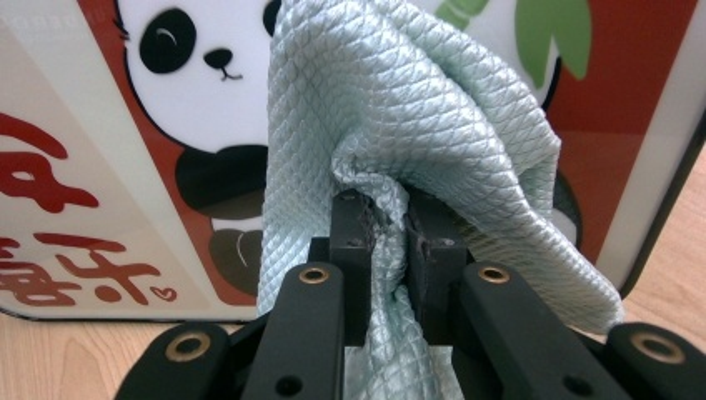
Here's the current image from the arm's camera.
Out of pixel (99, 347) and the pale green quilted cloth at pixel (400, 109), the one further from the camera is pixel (99, 347).
The scene depth at pixel (257, 175) is 9.8 cm.
Seen from the camera, pixel (467, 375) lies at a depth of 7.1 cm.
From the pale green quilted cloth at pixel (400, 109) to pixel (257, 175) it is 4.3 cm.
Relative to the camera, pixel (220, 129) sits at a depth of 10.6 cm.
Measured from the camera, pixel (210, 25) is 8.6 cm away.
Of pixel (172, 49) and pixel (666, 244), nearest the camera position is pixel (172, 49).
